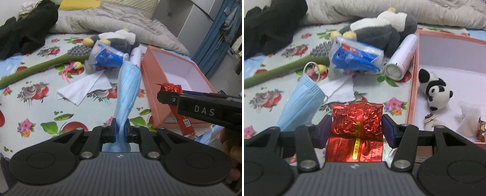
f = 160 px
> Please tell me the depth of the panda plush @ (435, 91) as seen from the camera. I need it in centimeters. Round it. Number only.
33
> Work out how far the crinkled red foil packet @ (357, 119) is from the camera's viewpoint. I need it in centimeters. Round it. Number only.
14
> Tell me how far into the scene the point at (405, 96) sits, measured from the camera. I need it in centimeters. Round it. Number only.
41
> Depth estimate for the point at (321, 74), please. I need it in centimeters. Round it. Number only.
48
